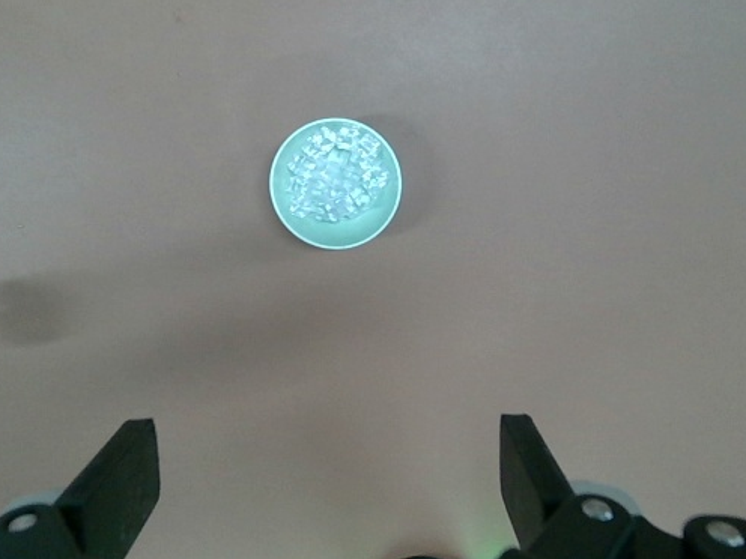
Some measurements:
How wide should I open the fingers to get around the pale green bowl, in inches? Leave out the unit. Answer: 5.4
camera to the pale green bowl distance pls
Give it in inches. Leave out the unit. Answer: 24.1
